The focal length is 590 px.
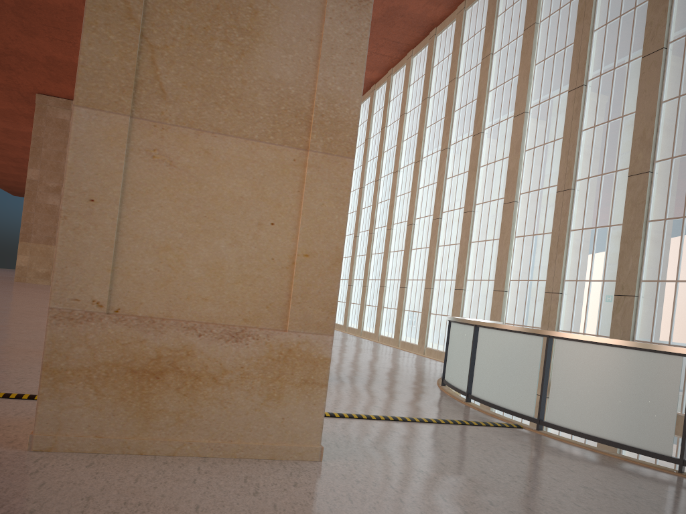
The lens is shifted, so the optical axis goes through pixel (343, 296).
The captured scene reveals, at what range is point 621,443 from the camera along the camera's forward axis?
354 inches

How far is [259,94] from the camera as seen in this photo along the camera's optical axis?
6575 millimetres

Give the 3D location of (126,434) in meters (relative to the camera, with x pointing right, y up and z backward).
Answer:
(-2.28, -1.46, -6.25)

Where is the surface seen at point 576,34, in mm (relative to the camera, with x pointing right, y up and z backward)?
(8056, 9027, -20456)

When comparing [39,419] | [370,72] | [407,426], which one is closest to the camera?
[39,419]

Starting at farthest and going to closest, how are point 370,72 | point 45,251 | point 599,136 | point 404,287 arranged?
point 45,251 → point 370,72 → point 404,287 → point 599,136

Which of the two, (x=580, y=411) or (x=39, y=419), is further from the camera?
(x=580, y=411)

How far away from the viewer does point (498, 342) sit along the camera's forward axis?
11651mm

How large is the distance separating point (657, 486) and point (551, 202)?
15049 millimetres

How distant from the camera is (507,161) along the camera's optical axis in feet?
79.0

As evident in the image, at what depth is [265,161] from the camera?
6614mm

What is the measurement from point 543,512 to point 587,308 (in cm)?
1392

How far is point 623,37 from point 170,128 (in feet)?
56.5

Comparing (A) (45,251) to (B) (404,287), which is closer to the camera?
(B) (404,287)

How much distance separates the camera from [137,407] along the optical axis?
627 cm

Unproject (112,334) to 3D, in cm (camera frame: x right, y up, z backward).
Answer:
(-240, -41, -618)

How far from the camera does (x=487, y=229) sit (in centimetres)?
2495

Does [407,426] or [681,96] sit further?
[681,96]

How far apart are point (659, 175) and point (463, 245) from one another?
10.8 meters

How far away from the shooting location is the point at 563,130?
20.8 meters

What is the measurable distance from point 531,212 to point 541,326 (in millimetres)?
4480

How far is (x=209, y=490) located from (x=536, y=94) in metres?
21.4

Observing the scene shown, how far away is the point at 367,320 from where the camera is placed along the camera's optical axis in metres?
38.1
